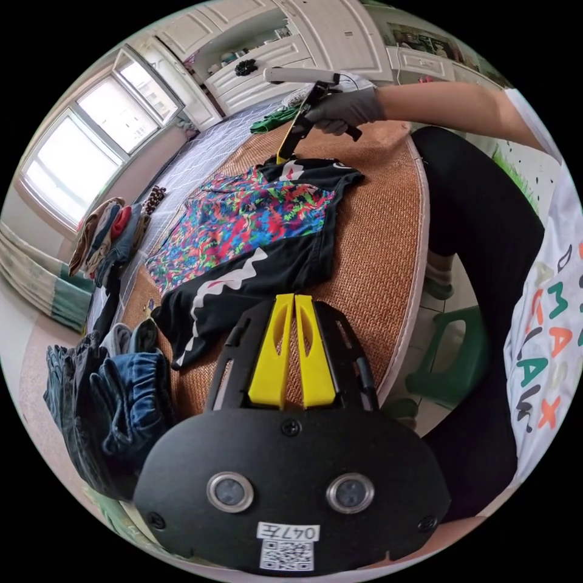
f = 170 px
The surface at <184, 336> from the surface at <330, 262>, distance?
About 0.328 meters.
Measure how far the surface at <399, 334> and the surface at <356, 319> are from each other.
About 0.062 meters.
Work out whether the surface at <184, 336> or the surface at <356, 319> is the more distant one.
The surface at <184, 336>.
